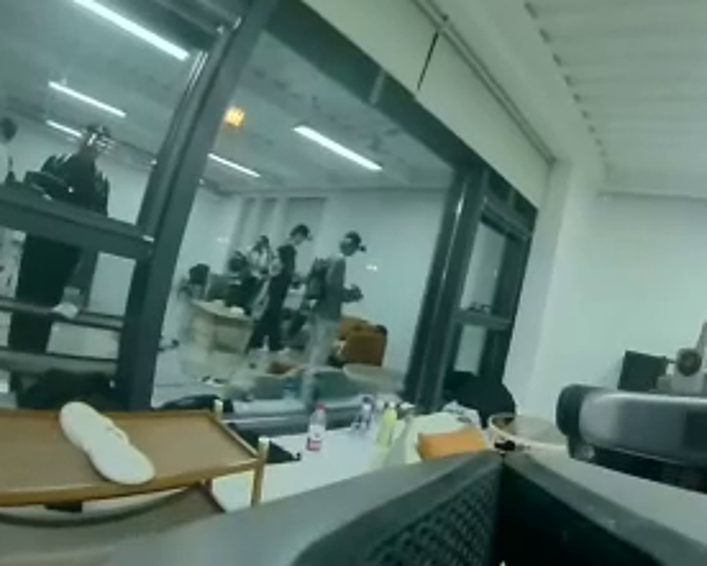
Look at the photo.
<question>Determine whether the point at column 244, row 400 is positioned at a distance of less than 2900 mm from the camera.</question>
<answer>Yes</answer>
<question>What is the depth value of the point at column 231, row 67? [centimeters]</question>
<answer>Maybe 127.0 cm.</answer>
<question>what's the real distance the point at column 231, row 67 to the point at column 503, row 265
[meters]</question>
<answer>I get 2.433 m.</answer>
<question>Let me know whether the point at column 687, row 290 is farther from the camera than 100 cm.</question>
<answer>Yes</answer>
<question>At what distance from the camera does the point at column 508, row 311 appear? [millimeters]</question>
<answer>About 2924 mm from the camera.</answer>
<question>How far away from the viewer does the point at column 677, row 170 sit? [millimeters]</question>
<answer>About 2608 mm from the camera.</answer>
